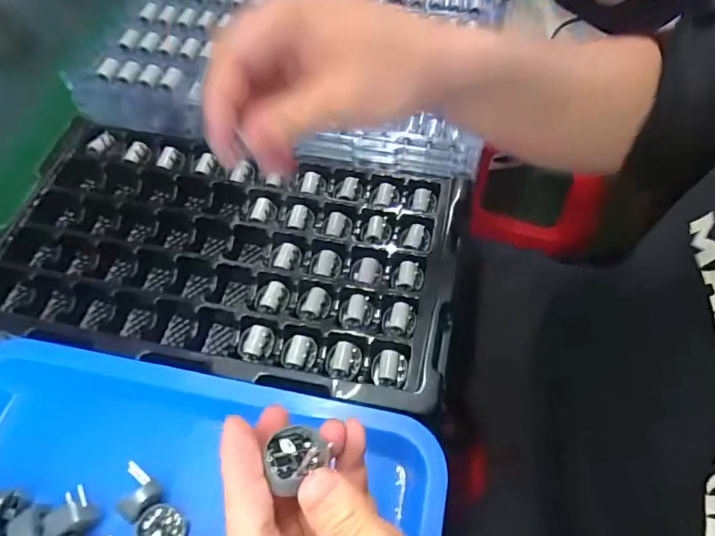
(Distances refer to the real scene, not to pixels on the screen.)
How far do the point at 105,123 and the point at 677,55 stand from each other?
1.580ft

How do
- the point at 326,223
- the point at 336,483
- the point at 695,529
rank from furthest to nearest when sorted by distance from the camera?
1. the point at 326,223
2. the point at 695,529
3. the point at 336,483

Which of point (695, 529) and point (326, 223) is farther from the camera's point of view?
point (326, 223)

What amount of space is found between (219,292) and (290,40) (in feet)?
0.691

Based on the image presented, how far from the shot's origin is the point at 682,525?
262 mm

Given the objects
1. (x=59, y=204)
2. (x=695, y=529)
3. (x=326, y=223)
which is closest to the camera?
(x=695, y=529)

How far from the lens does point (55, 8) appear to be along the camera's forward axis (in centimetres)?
149.8

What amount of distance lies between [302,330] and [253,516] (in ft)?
0.566

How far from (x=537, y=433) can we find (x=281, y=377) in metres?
0.242

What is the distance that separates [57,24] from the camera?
154.8cm

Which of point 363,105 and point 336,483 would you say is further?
point 363,105

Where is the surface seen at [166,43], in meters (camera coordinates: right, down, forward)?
(-0.178, -0.210, 0.467)

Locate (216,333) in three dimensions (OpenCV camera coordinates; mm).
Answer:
(-108, 51, 381)

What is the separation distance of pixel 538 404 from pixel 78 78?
0.501 meters

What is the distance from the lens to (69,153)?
0.440 m

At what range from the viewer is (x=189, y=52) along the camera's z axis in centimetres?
46.4

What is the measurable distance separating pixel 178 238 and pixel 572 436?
0.374 meters

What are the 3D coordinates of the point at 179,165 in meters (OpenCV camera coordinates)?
(-0.157, -0.092, 0.444)

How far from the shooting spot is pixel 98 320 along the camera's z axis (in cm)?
39.6

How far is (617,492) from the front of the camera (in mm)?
336

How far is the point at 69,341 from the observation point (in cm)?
35.1

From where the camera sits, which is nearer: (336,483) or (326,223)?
(336,483)

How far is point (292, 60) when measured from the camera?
23.7 centimetres
